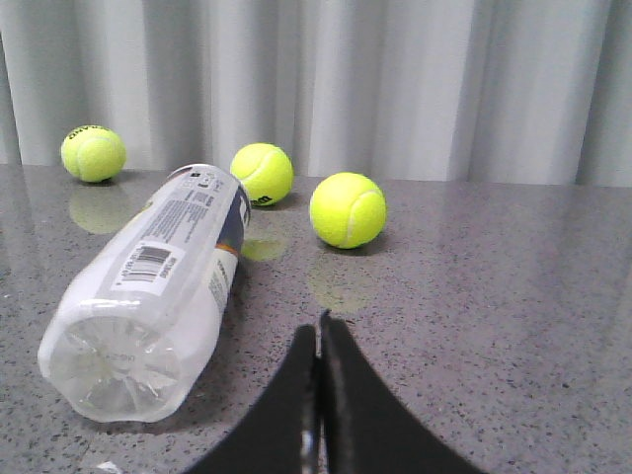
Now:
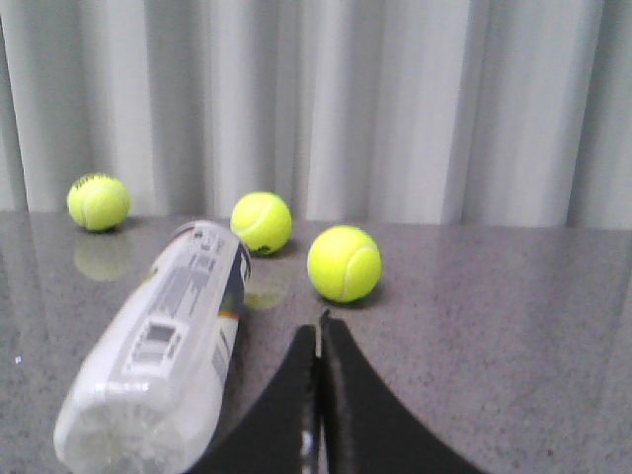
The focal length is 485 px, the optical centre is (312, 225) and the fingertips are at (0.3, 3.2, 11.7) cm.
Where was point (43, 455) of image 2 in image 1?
[31, 381]
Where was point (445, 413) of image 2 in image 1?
[454, 348]
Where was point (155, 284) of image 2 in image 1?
[149, 214]
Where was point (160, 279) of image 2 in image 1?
[155, 210]
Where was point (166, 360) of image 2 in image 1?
[159, 279]
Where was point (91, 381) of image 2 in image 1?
[78, 297]
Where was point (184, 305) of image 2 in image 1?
[180, 232]
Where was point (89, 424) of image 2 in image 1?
[75, 339]
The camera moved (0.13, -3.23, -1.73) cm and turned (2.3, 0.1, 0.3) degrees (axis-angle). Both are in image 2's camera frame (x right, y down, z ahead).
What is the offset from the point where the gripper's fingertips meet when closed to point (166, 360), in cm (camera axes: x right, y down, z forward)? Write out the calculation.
Match in image 1: (159, 279)
Lens distortion: small
Corrected for the turn = (159, 279) rotated by (-2.3, -0.1, -0.3) degrees = (158, 300)
Disparity in y = 300 - 360 = -60 px
Pixels from centre = 300 - 225 = 75 px
Depth = (focal length * move down - pixels from centre * move ahead) / disparity = (485 * (-3.23) - 75 * (-1.73)) / (-60) = (-1566.55 - (-129.75)) / (-60) = -1436.8 / (-60) = 23.9 cm
Right of the camera = (x - centre x) * depth / focal length = (166 - 312) * 23.9 / 485 = -7.2 cm
Down from the camera = (y - centre y) * depth / focal length = (360 - 225) * 23.9 / 485 = 6.7 cm
Offset = (right, down, depth) - fingertips = (-7.2, 6.7, 23.9) - (0.3, 3.2, 11.7) = (-7.5, 3.5, 12.2) cm
Between the fingers? no
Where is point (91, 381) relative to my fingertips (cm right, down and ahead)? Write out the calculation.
Match in image 1: (78, 297)
Lens distortion: small
Corrected for the turn = (78, 297) rotated by (-2.3, -0.1, -0.3) degrees = (76, 318)
Disparity in y = 318 - 381 = -63 px
Pixels from centre = 318 - 225 = 93 px
Depth = (focal length * move down - pixels from centre * move ahead) / disparity = (485 * (-3.23) - 93 * (-1.73)) / (-63) = (-1566.55 - (-160.89)) / (-63) = -1405.66 / (-63) = 22.3 cm
Right of the camera = (x - centre x) * depth / focal length = (91 - 312) * 22.3 / 485 = -10.2 cm
Down from the camera = (y - centre y) * depth / focal length = (381 - 225) * 22.3 / 485 = 7.2 cm
Offset = (right, down, depth) - fingertips = (-10.2, 7.2, 22.3) - (0.3, 3.2, 11.7) = (-10.5, 4.0, 10.6) cm
Between the fingers? no
